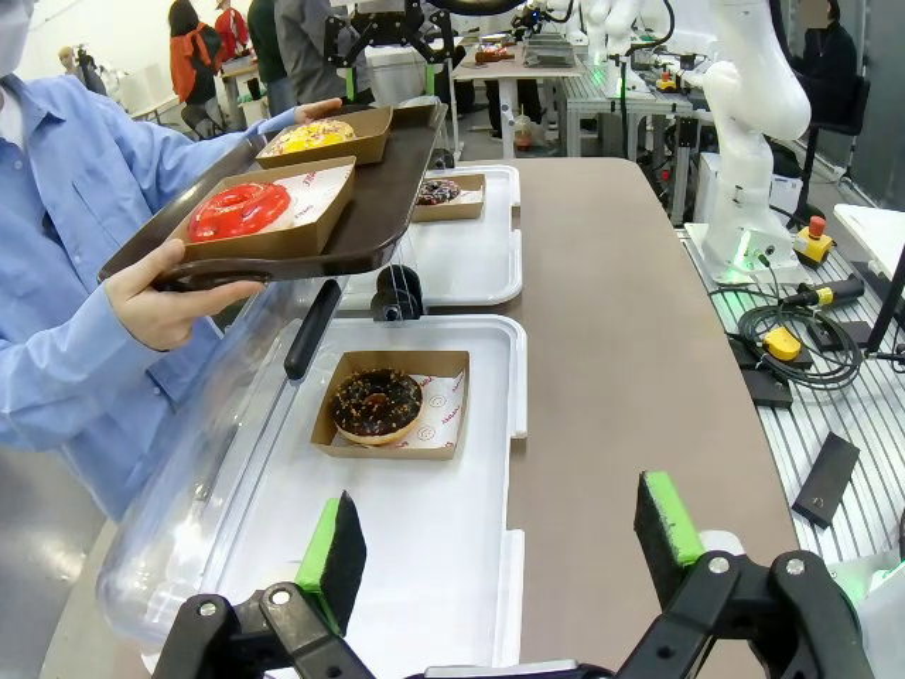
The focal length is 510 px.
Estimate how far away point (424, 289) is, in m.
0.684
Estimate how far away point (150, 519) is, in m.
0.275
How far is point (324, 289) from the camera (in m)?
0.360
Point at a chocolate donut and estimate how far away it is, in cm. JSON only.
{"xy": [376, 403], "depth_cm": 50.1}
